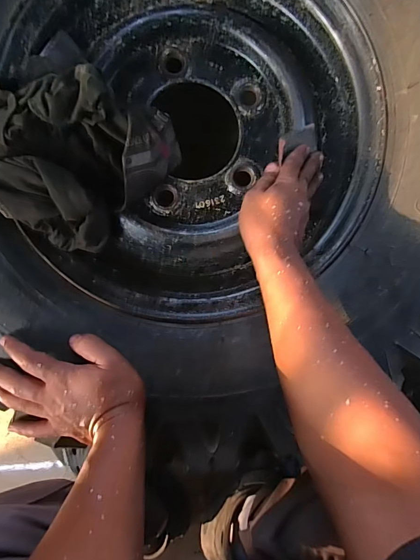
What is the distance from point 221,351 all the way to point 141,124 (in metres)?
0.251

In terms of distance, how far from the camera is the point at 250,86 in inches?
17.59

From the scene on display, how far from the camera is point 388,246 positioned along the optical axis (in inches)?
15.78

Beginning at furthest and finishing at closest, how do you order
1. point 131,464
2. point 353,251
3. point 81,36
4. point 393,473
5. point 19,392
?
point 81,36 → point 353,251 → point 19,392 → point 131,464 → point 393,473

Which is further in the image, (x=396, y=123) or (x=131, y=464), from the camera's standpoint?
(x=396, y=123)

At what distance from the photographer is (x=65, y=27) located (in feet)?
1.458

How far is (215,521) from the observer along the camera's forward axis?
1.706ft

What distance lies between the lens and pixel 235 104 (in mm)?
443

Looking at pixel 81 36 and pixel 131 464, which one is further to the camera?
pixel 81 36

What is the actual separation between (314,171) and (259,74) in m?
0.138

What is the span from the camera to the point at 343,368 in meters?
0.265

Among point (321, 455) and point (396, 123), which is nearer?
point (321, 455)

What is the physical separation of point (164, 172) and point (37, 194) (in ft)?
0.445

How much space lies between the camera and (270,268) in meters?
0.330

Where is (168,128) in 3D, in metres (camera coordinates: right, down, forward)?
(-0.048, -0.172, 0.420)

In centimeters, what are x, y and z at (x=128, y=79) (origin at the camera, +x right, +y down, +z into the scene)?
(-9.7, -23.7, 44.2)

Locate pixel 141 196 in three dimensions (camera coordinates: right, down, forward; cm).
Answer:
(-8.0, -9.6, 42.6)

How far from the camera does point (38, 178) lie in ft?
1.136

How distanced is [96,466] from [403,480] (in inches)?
8.59

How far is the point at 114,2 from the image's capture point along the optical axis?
1.505 ft

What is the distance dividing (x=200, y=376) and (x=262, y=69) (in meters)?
0.366

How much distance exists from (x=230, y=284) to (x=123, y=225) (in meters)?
0.150

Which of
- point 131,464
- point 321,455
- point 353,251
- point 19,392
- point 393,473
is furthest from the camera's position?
point 353,251
